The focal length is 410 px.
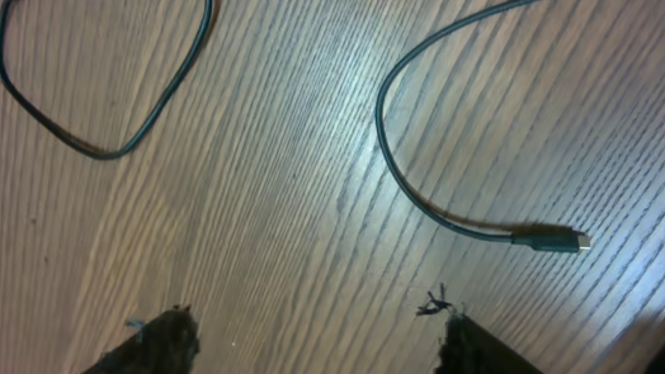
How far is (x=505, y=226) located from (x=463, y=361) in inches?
6.79

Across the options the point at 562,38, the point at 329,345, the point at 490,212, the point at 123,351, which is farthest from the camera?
the point at 329,345

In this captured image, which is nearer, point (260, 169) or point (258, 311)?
point (260, 169)

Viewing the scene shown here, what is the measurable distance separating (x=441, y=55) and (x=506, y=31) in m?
0.035

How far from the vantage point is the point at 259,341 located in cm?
30.5

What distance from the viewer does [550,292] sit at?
0.242 meters

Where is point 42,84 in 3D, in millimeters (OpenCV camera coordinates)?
(-223, -79, 308)

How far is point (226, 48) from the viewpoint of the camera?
10.32 inches

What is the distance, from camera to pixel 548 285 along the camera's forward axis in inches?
9.50

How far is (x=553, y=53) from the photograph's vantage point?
21.5cm

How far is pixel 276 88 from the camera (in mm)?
259

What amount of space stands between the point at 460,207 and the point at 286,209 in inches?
4.35

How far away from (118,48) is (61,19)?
5.3 centimetres

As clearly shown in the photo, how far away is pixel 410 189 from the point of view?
0.822ft

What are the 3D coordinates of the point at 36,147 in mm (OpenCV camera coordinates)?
(-239, -32, 323)

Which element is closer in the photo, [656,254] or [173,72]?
[656,254]

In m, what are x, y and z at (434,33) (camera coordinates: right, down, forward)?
(0.056, -0.085, 0.228)

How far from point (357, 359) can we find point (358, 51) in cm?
20.4

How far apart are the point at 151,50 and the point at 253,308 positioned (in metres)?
0.196

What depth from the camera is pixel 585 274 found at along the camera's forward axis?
0.234 metres

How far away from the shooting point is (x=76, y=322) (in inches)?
13.94

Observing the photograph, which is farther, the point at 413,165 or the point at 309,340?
the point at 309,340

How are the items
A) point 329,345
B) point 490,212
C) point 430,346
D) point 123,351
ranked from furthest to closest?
point 329,345 → point 430,346 → point 490,212 → point 123,351
